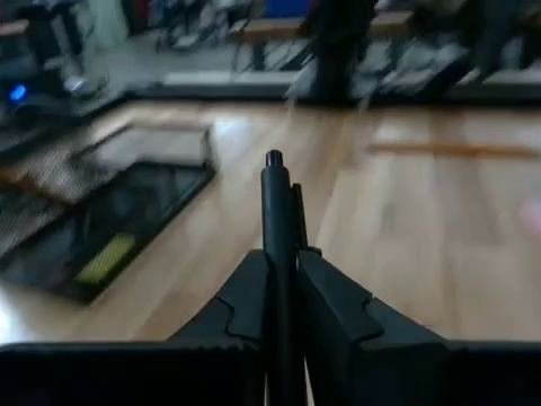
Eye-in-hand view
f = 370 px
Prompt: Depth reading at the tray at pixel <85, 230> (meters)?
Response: 0.310 metres

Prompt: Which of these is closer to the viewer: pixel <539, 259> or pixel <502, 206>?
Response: pixel <539, 259>

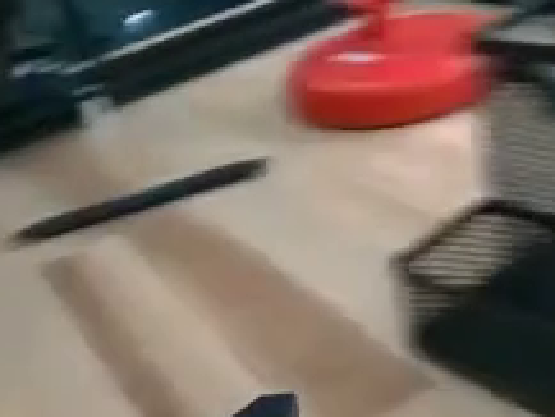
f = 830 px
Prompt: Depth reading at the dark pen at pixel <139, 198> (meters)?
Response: 0.479 metres

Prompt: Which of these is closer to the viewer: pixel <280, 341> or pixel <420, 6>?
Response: pixel <280, 341>

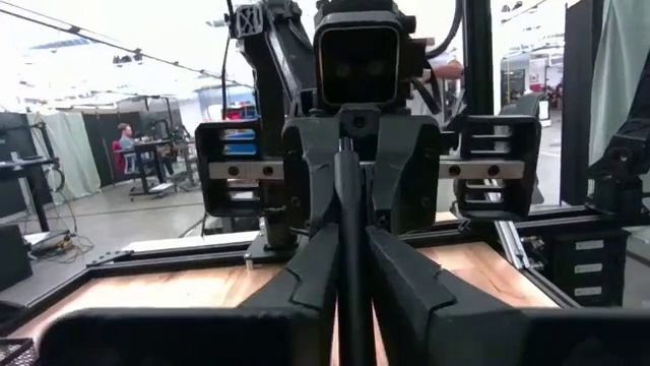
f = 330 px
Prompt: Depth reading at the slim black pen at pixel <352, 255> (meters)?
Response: 0.098 metres

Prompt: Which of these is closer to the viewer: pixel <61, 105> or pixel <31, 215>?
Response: pixel <31, 215>

